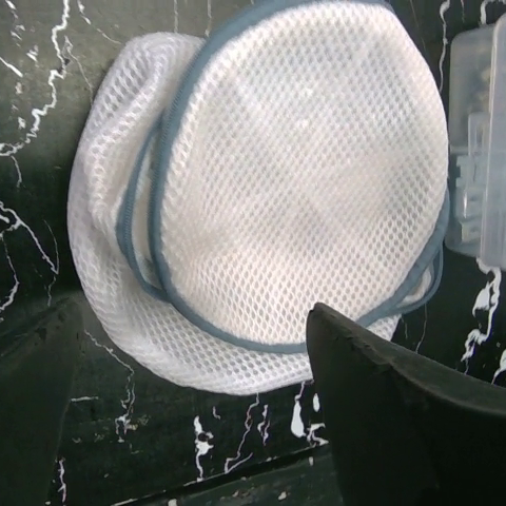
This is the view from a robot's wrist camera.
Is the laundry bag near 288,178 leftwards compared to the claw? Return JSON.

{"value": false}

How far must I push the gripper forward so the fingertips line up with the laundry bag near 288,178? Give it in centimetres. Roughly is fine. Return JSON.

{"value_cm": 8}

